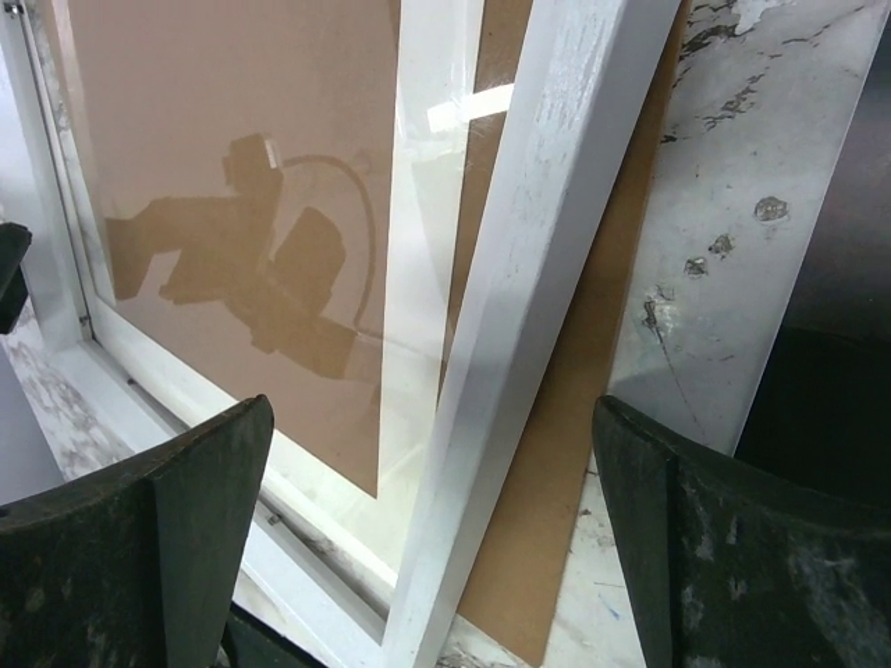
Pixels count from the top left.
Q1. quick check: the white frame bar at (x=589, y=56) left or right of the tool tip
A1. right

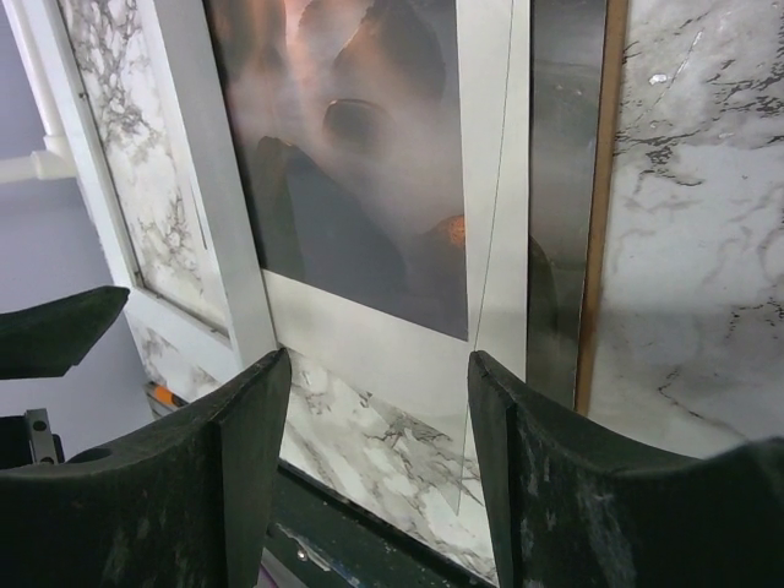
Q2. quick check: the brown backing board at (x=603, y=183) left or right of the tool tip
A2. right

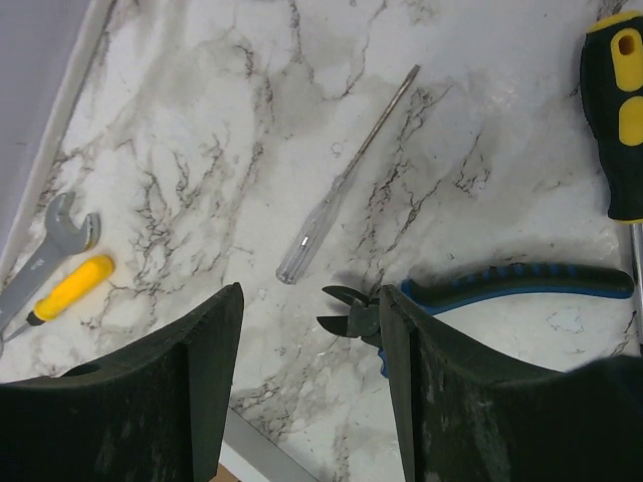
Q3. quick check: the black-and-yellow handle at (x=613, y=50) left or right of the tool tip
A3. right

